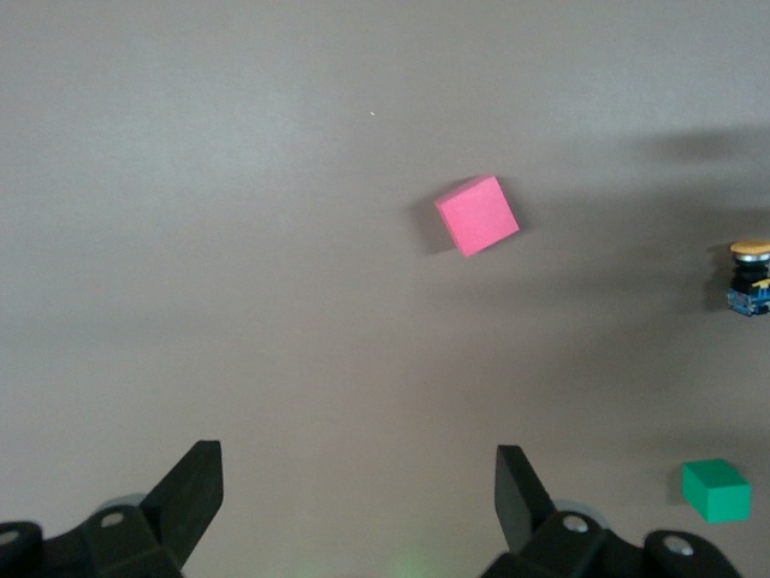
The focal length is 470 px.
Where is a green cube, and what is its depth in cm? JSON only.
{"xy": [715, 488], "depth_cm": 54.7}
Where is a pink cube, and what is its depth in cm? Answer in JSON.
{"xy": [477, 216], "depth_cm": 45.6}
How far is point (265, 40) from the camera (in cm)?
46.8
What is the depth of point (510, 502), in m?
0.134
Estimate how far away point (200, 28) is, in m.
0.466
